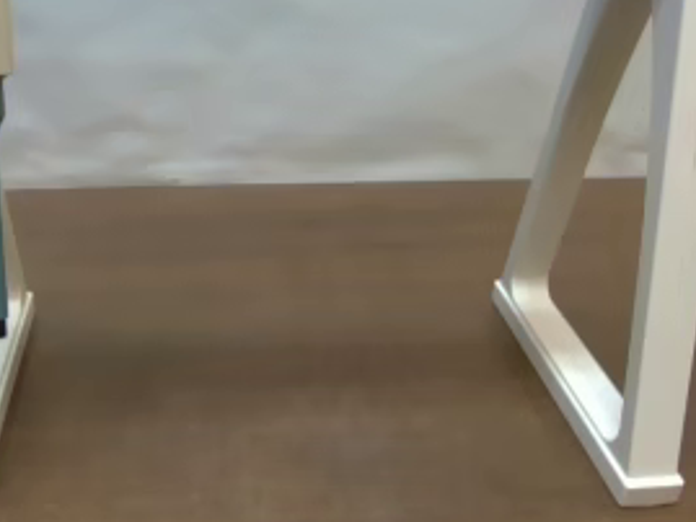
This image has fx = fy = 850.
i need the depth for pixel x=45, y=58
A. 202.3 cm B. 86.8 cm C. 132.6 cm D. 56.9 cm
D. 56.9 cm
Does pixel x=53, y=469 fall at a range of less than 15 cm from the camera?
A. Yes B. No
B. No
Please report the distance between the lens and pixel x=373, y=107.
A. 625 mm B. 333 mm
A. 625 mm
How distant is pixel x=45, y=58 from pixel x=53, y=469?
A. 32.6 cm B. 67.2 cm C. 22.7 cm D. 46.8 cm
A. 32.6 cm
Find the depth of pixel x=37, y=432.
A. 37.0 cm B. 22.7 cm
A. 37.0 cm
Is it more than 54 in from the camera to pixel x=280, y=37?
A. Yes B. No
B. No
